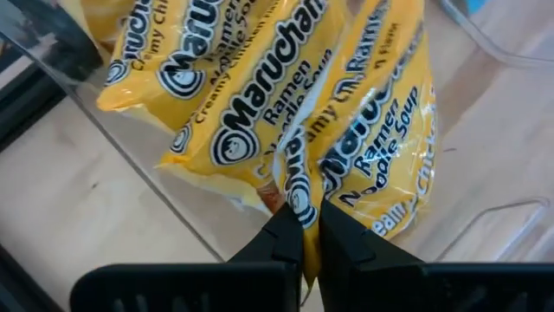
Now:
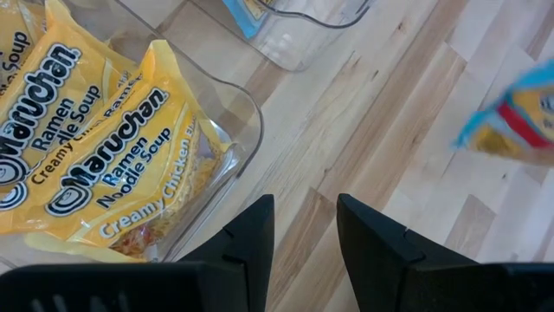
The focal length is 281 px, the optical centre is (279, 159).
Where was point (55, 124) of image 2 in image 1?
[288, 93]
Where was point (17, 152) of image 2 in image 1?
[250, 124]
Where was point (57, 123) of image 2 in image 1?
[290, 92]
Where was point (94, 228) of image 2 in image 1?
hidden
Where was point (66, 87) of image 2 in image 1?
[307, 45]
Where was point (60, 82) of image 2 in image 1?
[303, 39]
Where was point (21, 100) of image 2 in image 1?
[267, 55]
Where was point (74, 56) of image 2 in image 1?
[321, 7]
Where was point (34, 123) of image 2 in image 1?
[270, 88]
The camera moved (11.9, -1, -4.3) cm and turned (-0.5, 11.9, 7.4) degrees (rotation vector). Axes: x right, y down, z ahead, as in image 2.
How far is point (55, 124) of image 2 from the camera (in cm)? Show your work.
In image 1: (288, 93)
Lens distortion: small
With the camera's turn undone = (288, 93) rotated by (0.5, -11.9, -7.4) degrees = (220, 92)
Disparity in x = 220 − 55 = 165 px
Pixels from centre = 220 − 279 = -59 px
Depth = (focal length × move right − pixels from centre × move ahead) / disparity = (281 × 11.9 − (-59) × (-4.3)) / 165 = (3343.9 − 253.7) / 165 = 3090.2 / 165 = 18.7 cm
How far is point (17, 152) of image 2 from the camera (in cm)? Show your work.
In image 1: (250, 124)
Lens distortion: small
With the camera's turn undone = (250, 124) rotated by (0.5, -11.9, -7.4) degrees = (184, 128)
Disparity in x = 184 − 17 = 167 px
Pixels from centre = 184 − 279 = -95 px
Depth = (focal length × move right − pixels from centre × move ahead) / disparity = (281 × 11.9 − (-95) × (-4.3)) / 167 = (3343.9 − 408.5) / 167 = 2935.4 / 167 = 17.6 cm
